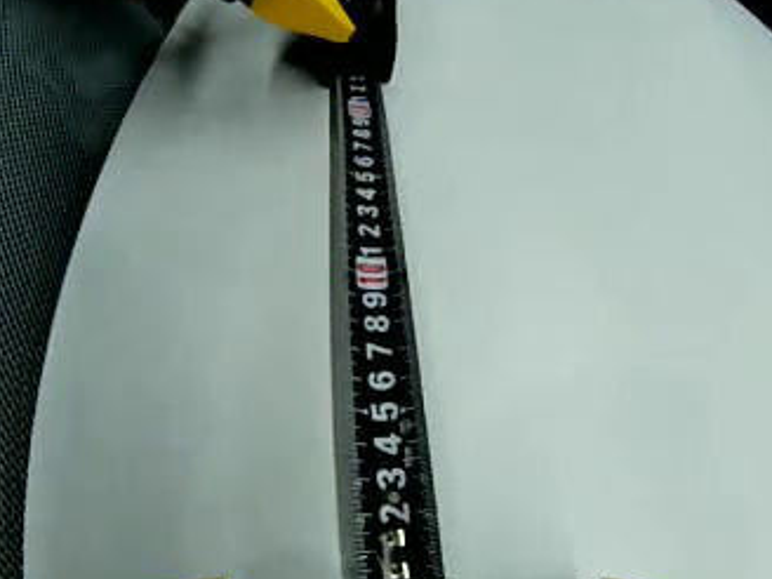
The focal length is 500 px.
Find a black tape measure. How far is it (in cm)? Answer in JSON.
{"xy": [391, 530], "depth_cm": 13.0}
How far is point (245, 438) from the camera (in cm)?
15.0
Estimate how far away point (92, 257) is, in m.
0.182
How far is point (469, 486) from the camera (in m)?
0.145
